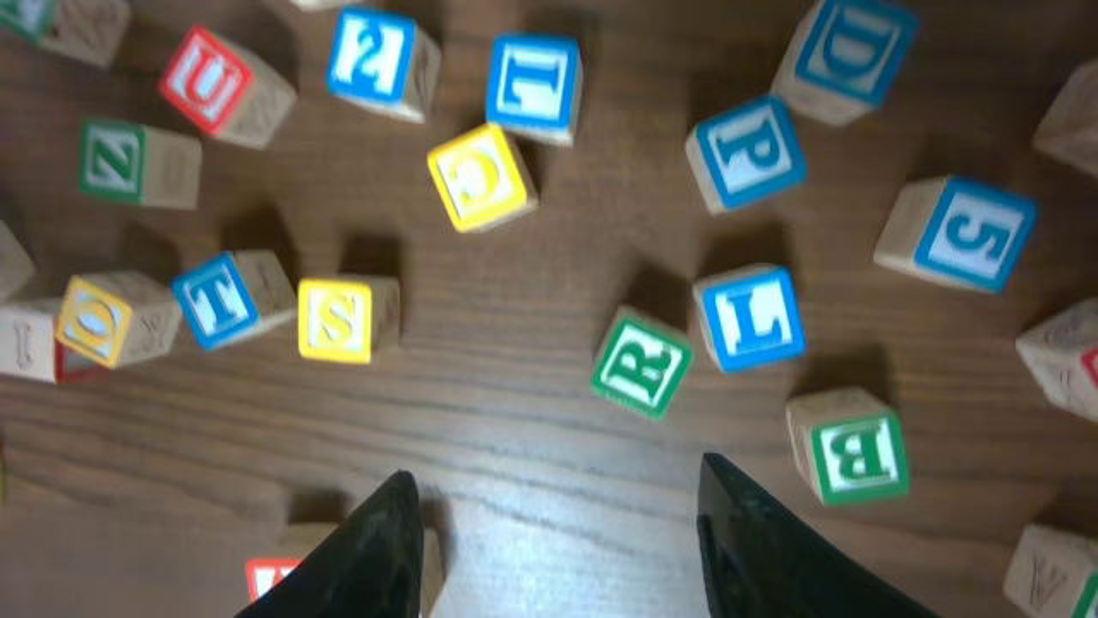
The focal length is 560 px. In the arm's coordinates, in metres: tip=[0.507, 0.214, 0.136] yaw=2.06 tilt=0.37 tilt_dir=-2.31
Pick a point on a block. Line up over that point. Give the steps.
Block: pixel (745, 155)
Where the gripper would land: (588, 363)
Gap right in the picture ~ 0.054 m
Gap up in the picture ~ 0.078 m
Picture right, in the arm's axes = (cos(yaw), sin(yaw)) = (cos(2.06), sin(2.06)) = (-0.470, 0.883)
Picture up, in the arm's axes = (-sin(yaw), cos(yaw)) = (-0.883, -0.470)
Move = gap right * picture right + gap up * picture up = 0.054 * (-0.470, 0.883) + 0.078 * (-0.883, -0.470) = (-0.094, 0.011) m
Goal = tip + move = (0.507, 0.214) + (-0.094, 0.011) = (0.413, 0.225) m
Distance to move = sqrt((-0.094)**2 + 0.011**2) = 0.095 m
Lined up before the move (within 0.02 m)? 0.095 >= 0.02, so no
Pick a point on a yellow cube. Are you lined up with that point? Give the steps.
Yellow cube: pixel (477, 169)
Where the gripper would land: (588, 363)
Gap right in the picture ~ -0.038 m
Gap up in the picture ~ 0.075 m
Picture right, in the arm's axes = (cos(yaw), sin(yaw)) = (cos(2.06), sin(2.06)) = (-0.470, 0.883)
Picture up, in the arm's axes = (-sin(yaw), cos(yaw)) = (-0.883, -0.470)
Move = gap right * picture right + gap up * picture up = -0.038 * (-0.470, 0.883) + 0.075 * (-0.883, -0.470) = (-0.048, -0.069) m
Goal = tip + move = (0.507, 0.214) + (-0.048, -0.069) = (0.459, 0.145) m
Distance to move = sqrt((-0.048)**2 + (-0.069)**2) = 0.084 m
Lined up (within 0.02 m)? 0.084 >= 0.02, so no
